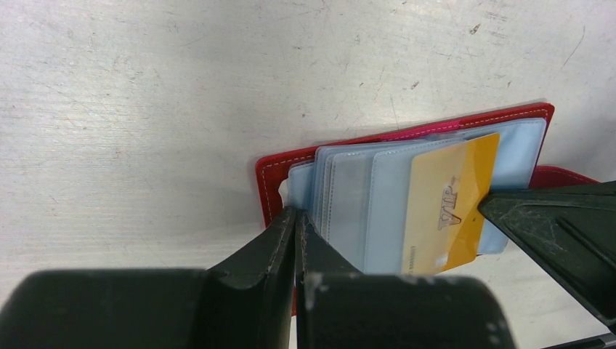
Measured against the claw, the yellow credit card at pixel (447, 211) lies right.
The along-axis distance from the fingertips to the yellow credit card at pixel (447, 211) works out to 1.4 cm.
